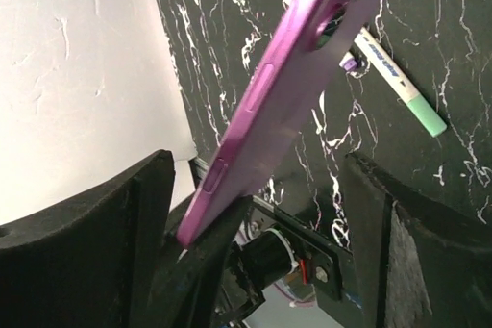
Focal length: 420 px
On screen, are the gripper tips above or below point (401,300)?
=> above
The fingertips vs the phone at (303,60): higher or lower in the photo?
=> lower
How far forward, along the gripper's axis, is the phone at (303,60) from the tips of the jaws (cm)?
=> 1.3
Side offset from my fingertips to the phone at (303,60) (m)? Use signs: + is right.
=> 0.016
